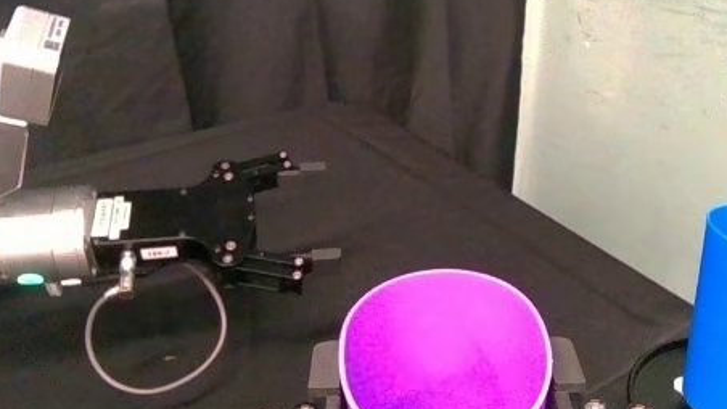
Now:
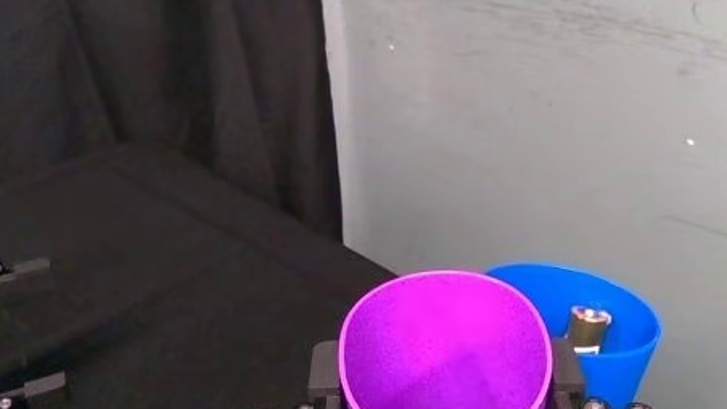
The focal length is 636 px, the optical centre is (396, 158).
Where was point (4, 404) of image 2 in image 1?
[298, 262]
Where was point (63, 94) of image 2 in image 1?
[295, 53]
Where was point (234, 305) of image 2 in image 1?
[439, 242]
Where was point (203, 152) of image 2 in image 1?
[398, 121]
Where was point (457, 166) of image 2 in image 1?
[637, 165]
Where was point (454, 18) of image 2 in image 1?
[658, 19]
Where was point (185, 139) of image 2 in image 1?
[385, 107]
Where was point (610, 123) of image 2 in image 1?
out of view
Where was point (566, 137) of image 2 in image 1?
out of view
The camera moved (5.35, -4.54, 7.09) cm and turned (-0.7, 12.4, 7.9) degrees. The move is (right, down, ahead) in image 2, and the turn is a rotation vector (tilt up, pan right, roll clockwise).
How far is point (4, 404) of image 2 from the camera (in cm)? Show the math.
In image 1: (298, 262)
Lens distortion: small
Corrected for the turn = (298, 262) rotated by (0.7, -12.4, -7.9) degrees = (167, 283)
Parallax in x = 167 - 4 = 163 px
Pixels from centre = 167 - 396 = -229 px
Depth = (focal length * move right - pixels from centre * move ahead) / parallax = (636 * 5.35 - (-229) * 7.09) / 163 = (3402.6 - (-1623.61)) / 163 = 5026.21 / 163 = 30.8 cm
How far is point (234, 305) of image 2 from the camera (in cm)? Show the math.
In image 1: (439, 242)
Lens distortion: small
Corrected for the turn = (439, 242) rotated by (0.7, -12.4, -7.9) degrees = (312, 237)
Parallax in x = 312 - 234 = 78 px
Pixels from centre = 312 - 396 = -84 px
Depth = (focal length * move right - pixels from centre * move ahead) / parallax = (636 * 5.35 - (-84) * 7.09) / 78 = (3402.6 - (-595.56)) / 78 = 3998.16 / 78 = 51.3 cm
